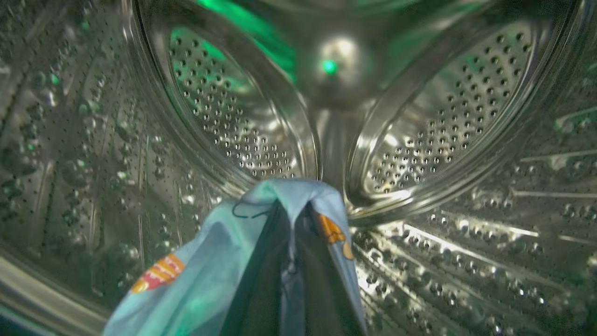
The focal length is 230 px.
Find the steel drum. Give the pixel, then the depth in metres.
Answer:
[466, 117], 0.300 metres

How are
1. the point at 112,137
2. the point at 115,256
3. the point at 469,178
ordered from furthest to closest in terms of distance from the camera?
the point at 469,178 → the point at 112,137 → the point at 115,256

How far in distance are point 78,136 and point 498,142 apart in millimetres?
497

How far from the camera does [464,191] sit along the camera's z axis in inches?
12.84

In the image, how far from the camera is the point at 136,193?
0.882 ft

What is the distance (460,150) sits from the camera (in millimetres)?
326

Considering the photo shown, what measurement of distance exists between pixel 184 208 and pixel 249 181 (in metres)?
0.112

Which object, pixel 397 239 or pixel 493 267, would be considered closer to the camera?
pixel 493 267

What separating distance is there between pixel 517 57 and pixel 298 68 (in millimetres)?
254

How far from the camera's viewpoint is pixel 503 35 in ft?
0.782

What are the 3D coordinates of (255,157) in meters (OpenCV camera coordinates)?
(-0.074, -0.008, 0.388)

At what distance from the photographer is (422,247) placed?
12.48 inches

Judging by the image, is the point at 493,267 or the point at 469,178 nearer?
the point at 493,267

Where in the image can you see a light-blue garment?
[210,271]

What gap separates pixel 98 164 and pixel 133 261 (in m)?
0.110

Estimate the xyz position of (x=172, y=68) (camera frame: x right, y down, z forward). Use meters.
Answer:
(-0.176, -0.132, 0.311)

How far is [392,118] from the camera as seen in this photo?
29.6 centimetres

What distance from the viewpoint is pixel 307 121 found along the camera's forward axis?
32.6 centimetres

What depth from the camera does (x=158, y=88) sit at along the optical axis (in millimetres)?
312
